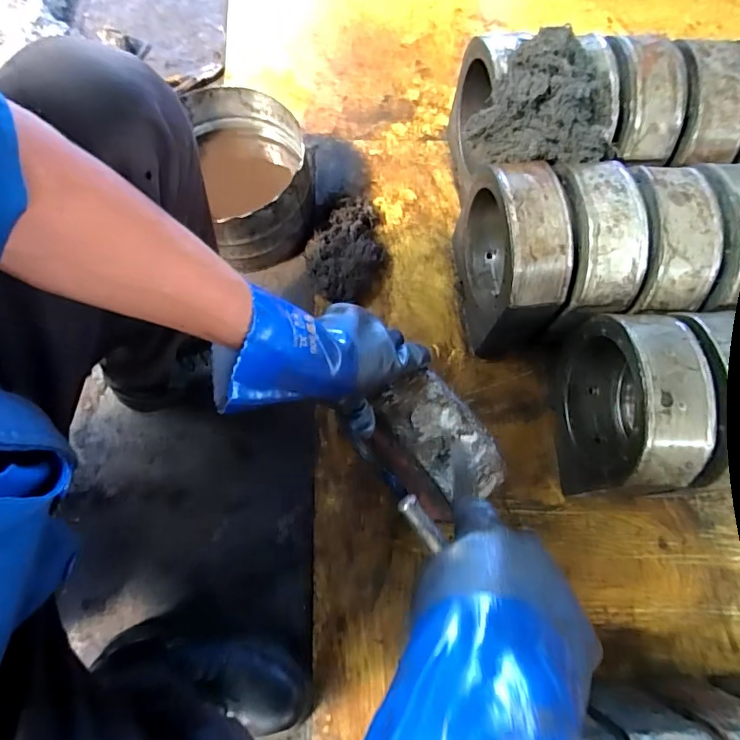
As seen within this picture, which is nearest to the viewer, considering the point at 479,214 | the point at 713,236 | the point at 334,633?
the point at 713,236

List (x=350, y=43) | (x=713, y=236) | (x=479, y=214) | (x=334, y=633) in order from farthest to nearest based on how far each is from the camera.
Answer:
(x=350, y=43) → (x=479, y=214) → (x=334, y=633) → (x=713, y=236)

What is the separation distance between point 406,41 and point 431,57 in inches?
2.77

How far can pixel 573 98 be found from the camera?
612 mm

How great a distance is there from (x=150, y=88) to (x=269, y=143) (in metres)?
0.587

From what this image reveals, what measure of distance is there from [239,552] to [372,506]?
0.667 ft

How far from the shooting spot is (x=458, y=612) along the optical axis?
214 millimetres

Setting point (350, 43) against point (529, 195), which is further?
point (350, 43)

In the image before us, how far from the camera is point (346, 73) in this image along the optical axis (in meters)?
1.002

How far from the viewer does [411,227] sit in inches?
34.16

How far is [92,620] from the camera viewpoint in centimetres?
66.0

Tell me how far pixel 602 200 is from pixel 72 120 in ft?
1.874

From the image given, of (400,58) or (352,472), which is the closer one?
(352,472)

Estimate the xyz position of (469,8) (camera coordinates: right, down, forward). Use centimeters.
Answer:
(22.8, -82.6, 107.6)

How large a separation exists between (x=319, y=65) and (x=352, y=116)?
16.6 centimetres

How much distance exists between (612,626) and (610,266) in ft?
1.649

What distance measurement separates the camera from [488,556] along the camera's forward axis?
0.236 metres

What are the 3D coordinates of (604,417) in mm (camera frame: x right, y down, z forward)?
(350, 71, 697)

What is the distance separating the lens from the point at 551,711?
17.6 centimetres

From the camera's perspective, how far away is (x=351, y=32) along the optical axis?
3.390 feet

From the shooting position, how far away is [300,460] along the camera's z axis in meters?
0.721

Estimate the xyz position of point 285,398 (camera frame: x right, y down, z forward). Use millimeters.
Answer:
(-72, 25, 398)
